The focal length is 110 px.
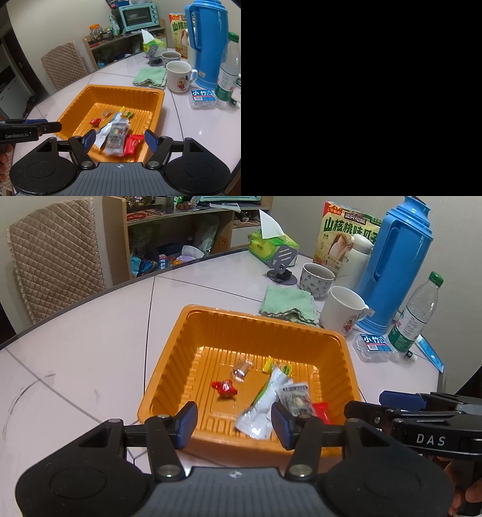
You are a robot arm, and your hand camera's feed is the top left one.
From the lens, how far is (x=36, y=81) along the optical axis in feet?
7.790

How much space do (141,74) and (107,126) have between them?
25.1 cm

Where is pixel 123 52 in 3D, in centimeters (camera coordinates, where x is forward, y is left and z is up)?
(136.6, -4.1, 67.6)

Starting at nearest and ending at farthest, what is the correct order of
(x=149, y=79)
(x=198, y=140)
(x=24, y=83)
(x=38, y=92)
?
(x=198, y=140) < (x=149, y=79) < (x=24, y=83) < (x=38, y=92)

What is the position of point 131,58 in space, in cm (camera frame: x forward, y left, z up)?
(62.8, -6.8, 27.0)

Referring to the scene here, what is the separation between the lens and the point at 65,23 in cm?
92.3

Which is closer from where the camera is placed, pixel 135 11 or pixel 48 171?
pixel 48 171

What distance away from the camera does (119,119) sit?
29.5 cm

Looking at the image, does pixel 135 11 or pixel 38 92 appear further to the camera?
pixel 38 92

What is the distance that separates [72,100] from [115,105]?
23.0 cm

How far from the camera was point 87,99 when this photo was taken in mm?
389

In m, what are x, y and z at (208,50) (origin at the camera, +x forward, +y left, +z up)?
(0.233, -0.269, 0.164)

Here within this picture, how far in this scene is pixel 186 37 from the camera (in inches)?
15.52

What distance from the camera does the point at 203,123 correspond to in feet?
0.795

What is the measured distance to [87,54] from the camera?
4.161 ft

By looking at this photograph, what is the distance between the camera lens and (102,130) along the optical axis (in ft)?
0.950

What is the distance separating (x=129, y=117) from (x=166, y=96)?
0.145 metres

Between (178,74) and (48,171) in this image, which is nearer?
(48,171)

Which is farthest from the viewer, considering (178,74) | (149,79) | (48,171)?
(149,79)

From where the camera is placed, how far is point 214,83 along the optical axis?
284mm

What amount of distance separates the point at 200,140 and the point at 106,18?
1.437m

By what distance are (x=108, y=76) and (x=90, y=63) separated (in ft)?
3.152

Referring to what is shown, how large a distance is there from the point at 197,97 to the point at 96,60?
106.9 centimetres
